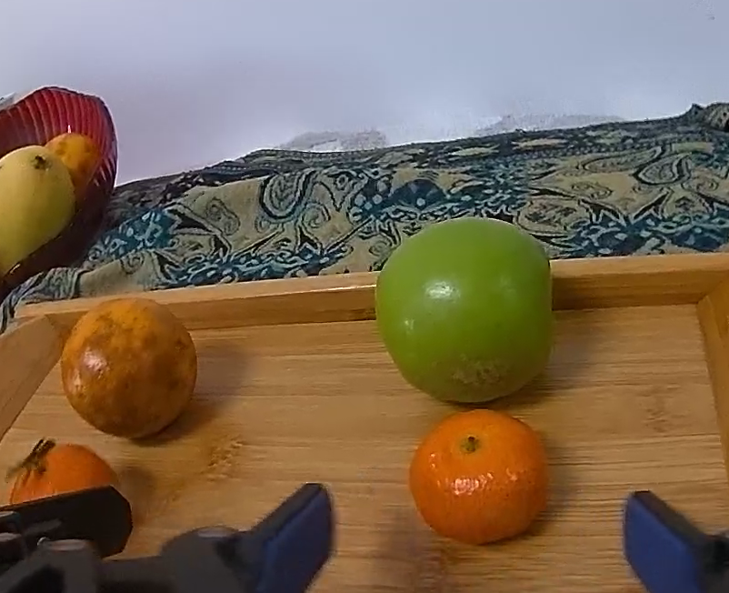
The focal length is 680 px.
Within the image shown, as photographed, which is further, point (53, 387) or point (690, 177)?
point (690, 177)

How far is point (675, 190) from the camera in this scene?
0.335 m

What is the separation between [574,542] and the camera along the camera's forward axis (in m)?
0.167

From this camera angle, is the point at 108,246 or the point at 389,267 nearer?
the point at 389,267

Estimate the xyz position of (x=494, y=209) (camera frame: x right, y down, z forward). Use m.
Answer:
(0.070, -0.048, 0.362)

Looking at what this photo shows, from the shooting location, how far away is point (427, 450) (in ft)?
0.574

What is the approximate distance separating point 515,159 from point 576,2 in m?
0.169

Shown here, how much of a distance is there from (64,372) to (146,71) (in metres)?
0.475

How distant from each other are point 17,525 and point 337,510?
96 mm

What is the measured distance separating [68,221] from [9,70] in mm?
362

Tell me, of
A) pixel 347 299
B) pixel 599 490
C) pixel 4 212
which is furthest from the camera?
pixel 4 212

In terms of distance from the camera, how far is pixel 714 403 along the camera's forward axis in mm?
192

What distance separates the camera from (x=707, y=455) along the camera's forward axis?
17.6 cm

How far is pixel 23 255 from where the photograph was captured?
43.1 cm

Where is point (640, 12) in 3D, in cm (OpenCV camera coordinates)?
(21.0, -23.0, 47.4)

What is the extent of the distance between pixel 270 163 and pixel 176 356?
32.7cm

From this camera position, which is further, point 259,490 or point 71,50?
point 71,50

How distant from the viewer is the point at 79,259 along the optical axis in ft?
1.481

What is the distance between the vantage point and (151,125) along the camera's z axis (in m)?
0.659

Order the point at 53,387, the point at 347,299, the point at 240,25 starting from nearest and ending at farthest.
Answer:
1. the point at 347,299
2. the point at 53,387
3. the point at 240,25

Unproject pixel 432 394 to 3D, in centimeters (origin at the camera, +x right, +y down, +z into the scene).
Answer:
(2.2, 3.1, 21.7)

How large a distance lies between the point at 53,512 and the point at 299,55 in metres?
0.495

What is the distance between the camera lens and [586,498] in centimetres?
17.8
